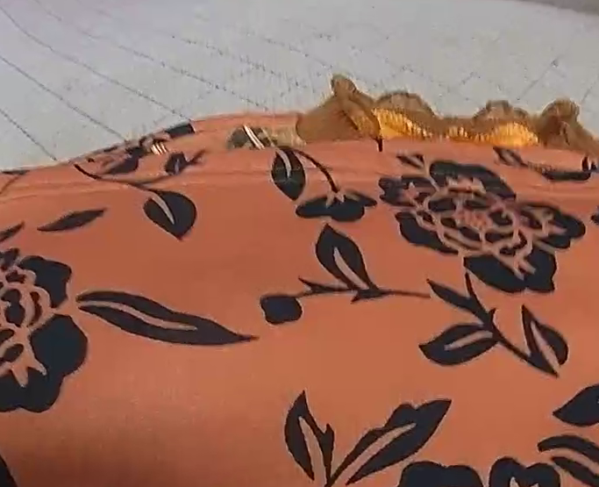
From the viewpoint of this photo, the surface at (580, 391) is 13.6 centimetres away.
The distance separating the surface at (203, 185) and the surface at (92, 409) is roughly 10.1 centimetres.
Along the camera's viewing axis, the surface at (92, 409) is 11.9 centimetres out.
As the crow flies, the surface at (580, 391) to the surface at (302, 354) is 8.1 centimetres.
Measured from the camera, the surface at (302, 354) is 13.8 centimetres away.
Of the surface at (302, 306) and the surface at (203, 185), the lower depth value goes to the surface at (302, 306).
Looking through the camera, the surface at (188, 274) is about 15.7 centimetres away.
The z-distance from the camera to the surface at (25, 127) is 28.1 centimetres.
